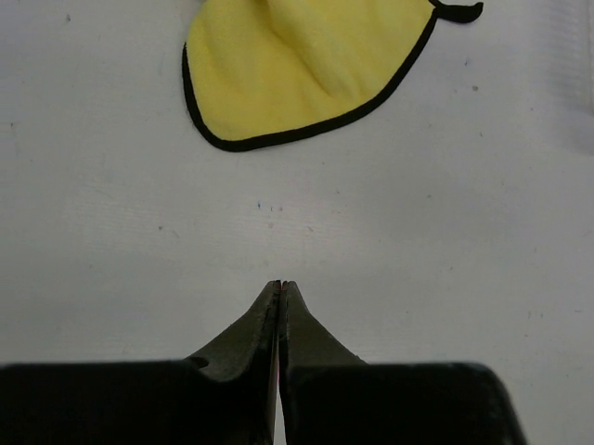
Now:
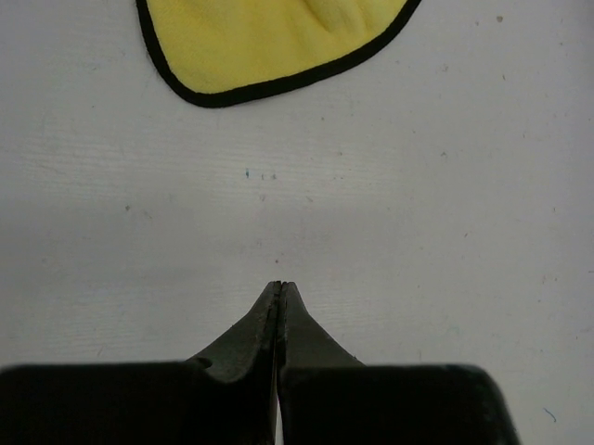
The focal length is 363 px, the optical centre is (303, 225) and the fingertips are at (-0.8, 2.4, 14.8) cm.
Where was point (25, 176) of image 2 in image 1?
[84, 199]
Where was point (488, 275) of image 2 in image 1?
[473, 307]
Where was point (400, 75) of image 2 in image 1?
[390, 130]
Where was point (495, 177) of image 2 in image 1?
[476, 218]
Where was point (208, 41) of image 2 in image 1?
[234, 101]
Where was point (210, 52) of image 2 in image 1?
[235, 110]
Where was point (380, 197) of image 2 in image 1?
[372, 231]
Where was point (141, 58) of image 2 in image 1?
[182, 113]
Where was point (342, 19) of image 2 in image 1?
[341, 87]
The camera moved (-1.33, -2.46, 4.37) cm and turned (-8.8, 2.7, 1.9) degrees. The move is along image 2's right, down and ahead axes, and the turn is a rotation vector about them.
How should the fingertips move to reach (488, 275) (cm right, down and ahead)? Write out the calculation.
In image 1: (473, 307)
Lens distortion: small
With the camera's turn undone = (473, 307) rotated by (8.8, -2.7, -1.9) degrees = (451, 244)
Disparity in x = 451 - 488 = -37 px
Pixels from centre = 451 - 303 = 148 px
Depth = (focal length * move right - pixels from centre * move ahead) / disparity = (363 * (-1.33) - 148 * 4.37) / (-37) = (-482.79 - 646.76) / (-37) = -1129.55 / (-37) = 30.5 cm
Right of the camera ≈ 15.8 cm
Down from the camera ≈ 4.3 cm
From the fingertips = (right, down, depth) - fingertips = (15.8, 4.3, 30.5) - (-0.8, 2.4, 14.8) = (16.6, 1.9, 15.7) cm
Between the fingers? no
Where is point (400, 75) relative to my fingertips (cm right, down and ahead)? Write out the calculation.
In image 1: (390, 130)
Lens distortion: small
With the camera's turn undone = (390, 130) rotated by (8.8, -2.7, -1.9) degrees = (372, 66)
Disparity in x = 372 - 400 = -28 px
Pixels from centre = 372 - 303 = 69 px
Depth = (focal length * move right - pixels from centre * move ahead) / disparity = (363 * (-1.33) - 69 * 4.37) / (-28) = (-482.79 - 301.53) / (-28) = -784.32 / (-28) = 28.0 cm
Right of the camera ≈ 7.6 cm
Down from the camera ≈ -11.7 cm
From the fingertips = (right, down, depth) - fingertips = (7.6, -11.7, 28.0) - (-0.8, 2.4, 14.8) = (8.4, -14.1, 13.2) cm
Between the fingers? no
